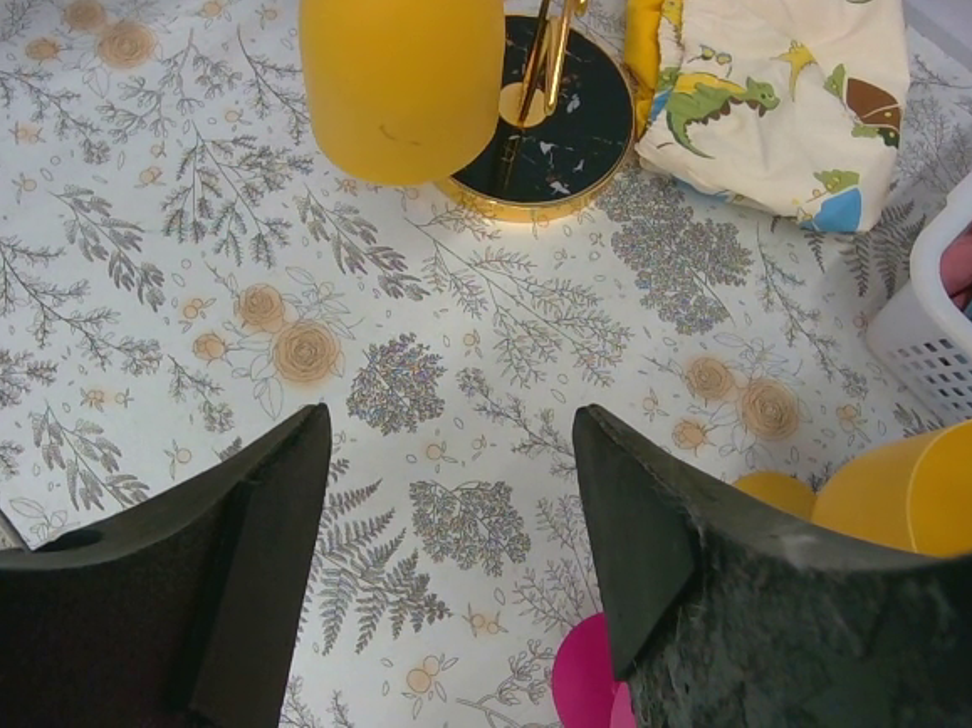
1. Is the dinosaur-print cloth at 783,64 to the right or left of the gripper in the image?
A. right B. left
A. right
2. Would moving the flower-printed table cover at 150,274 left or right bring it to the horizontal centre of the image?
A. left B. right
B. right
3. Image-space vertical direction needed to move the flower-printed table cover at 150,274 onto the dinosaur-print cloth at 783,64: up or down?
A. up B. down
A. up
